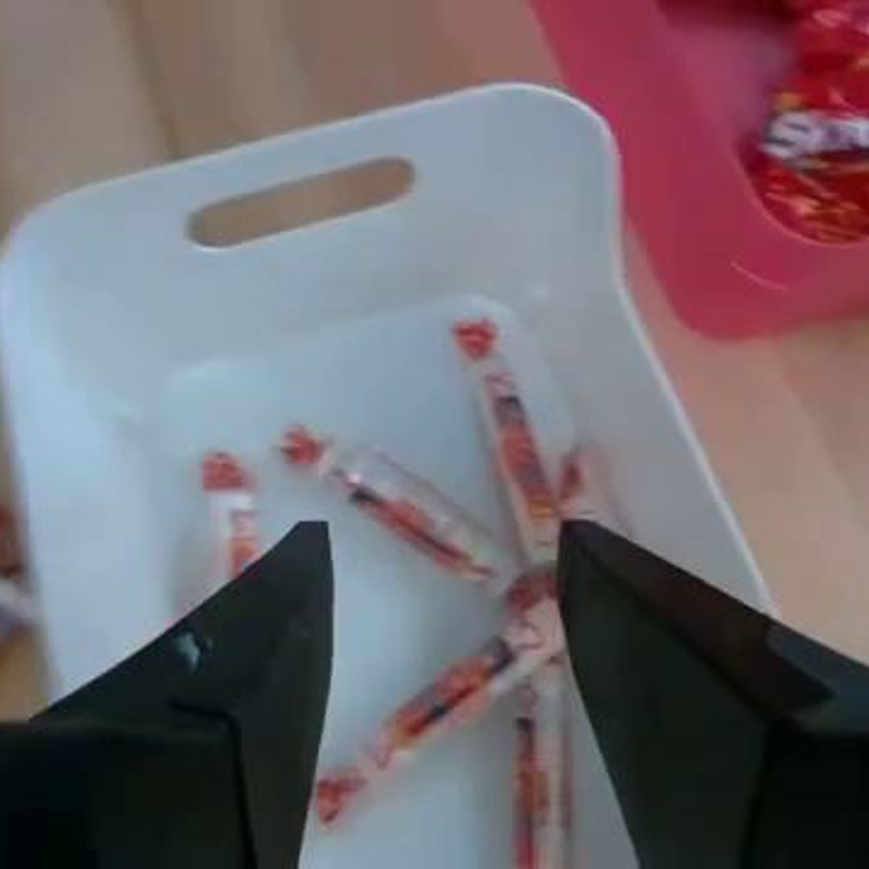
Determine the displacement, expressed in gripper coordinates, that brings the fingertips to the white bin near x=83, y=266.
Left by 0.081 metres, up by 0.028 metres, forward by 0.084 metres
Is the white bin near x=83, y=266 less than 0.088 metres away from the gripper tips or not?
Nope
